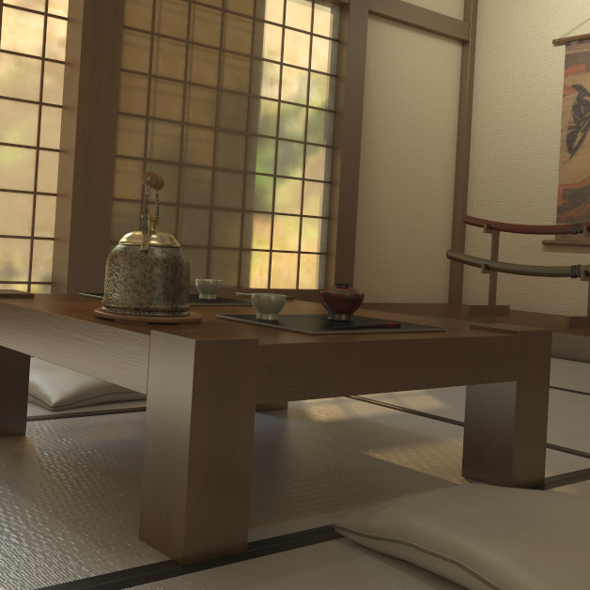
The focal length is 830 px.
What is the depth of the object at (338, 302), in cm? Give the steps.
Edges: (319, 295), (364, 295)
Physical span ≈ 10.0 cm
Span in the image = 364 - 319 = 45 px
Distance = focal length * physical span / span in the image = 830 * 10.0 / 45 = 184.4 cm
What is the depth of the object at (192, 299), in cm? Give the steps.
Edges: (79, 293), (251, 303)
Physical span ≈ 46.2 cm
Span in the image = sqrt((251 - 79)^2 + (303 - 293)^2) = 172 px
Distance = focal length * physical span / span in the image = 830 * 46.2 / 172 = 222.9 cm
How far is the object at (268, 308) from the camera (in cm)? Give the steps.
Edges: (251, 299), (285, 299)
Physical span ≈ 7.4 cm
Span in the image = 285 - 251 = 34 px
Distance = focal length * physical span / span in the image = 830 * 7.4 / 34 = 180.6 cm
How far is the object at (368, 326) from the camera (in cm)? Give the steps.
Edges: (336, 327), (401, 324)
Physical span ≈ 13.4 cm
Span in the image = sqrt((401 - 336)^2 + (327 - 324)^2) = 65 px
Distance = focal length * physical span / span in the image = 830 * 13.4 / 65 = 171.1 cm
